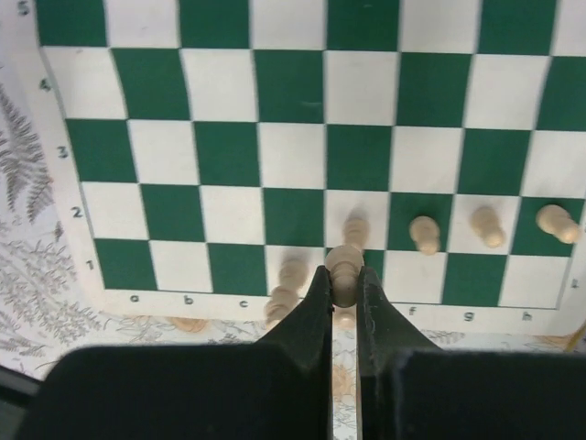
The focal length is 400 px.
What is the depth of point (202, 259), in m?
0.252
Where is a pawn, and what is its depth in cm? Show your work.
Position in the image: (556, 222)
Edge pixels: (539, 211), (579, 235)
Size in pixels = sqrt((579 - 539)^2 + (235 - 211)^2) = 47 px
Physical size ≈ 2.6 cm
Distance = focal length * physical size / size in pixels = 400 * 2.6 / 47 = 22.1 cm
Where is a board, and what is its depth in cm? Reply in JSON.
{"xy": [248, 121], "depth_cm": 21.6}
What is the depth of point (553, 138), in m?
0.210
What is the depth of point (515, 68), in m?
0.198
